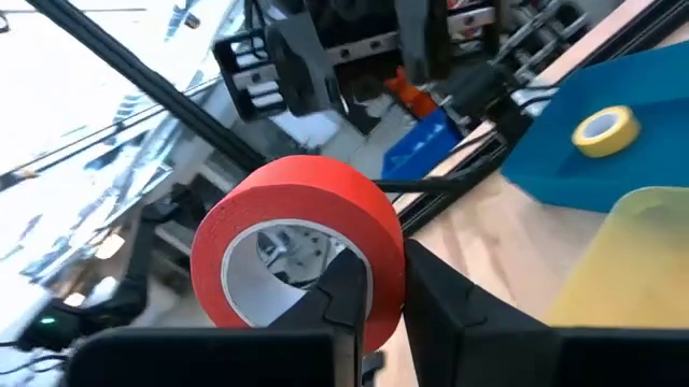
How much distance separates the camera from the spot at (64, 176)?
about 3.71 m
Depth to the spot at (48, 176), please.
about 3.56 m
The spot at (27, 44) is how far from the yellow tape roll at (605, 127)?
about 4.20 m
Distance of the spot at (538, 312) relative to the spot at (45, 159)?
about 4.48 m
Looking at this photo, is the yellow tape roll at (605, 127) or the spot at (636, 275) farther from where the picture was taken?
the yellow tape roll at (605, 127)
Estimate the camera's range to the spot at (326, 141).
about 4.56 m
In terms of depth, which comes first from the camera: the spot at (27, 44) or the spot at (45, 159)?
the spot at (27, 44)
How far from the camera would you say the spot at (538, 312) is?
about 0.36 m
